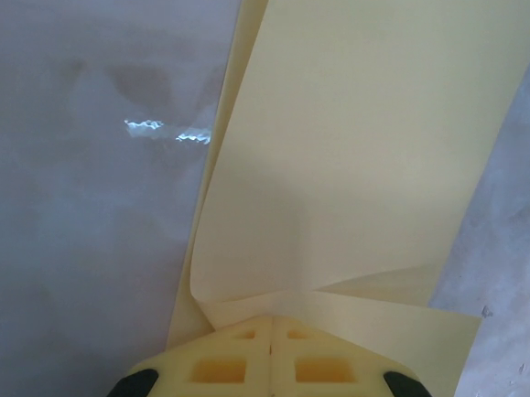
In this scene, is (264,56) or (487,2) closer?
(264,56)

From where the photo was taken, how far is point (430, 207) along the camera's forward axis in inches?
4.57

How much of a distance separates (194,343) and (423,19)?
0.10m

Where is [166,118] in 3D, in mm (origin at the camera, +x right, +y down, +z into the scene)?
(-18, -15, 67)

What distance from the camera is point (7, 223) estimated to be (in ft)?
0.19

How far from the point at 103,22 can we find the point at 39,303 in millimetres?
49

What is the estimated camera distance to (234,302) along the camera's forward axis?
0.278ft

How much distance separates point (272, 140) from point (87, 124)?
0.120ft

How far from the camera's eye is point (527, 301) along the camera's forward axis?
0.601 ft

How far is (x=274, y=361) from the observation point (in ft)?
0.22

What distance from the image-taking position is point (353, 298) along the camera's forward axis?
10.6cm

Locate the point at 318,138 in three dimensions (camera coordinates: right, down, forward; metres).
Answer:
(0.013, -0.014, 0.085)

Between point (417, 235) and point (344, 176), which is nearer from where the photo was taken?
point (344, 176)

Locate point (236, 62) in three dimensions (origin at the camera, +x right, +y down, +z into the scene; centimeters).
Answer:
(-0.6, -2.7, 7.1)

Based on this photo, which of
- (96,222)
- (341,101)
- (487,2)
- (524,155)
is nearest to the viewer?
(96,222)

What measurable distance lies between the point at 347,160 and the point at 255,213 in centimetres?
2.9

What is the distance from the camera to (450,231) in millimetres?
127

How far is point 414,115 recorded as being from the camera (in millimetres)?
101

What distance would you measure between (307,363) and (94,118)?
0.06 m

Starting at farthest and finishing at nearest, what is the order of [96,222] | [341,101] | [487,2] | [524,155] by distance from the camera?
[524,155], [487,2], [341,101], [96,222]

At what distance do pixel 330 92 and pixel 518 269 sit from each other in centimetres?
14.7

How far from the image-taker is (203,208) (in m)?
0.07

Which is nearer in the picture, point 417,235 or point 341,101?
point 341,101
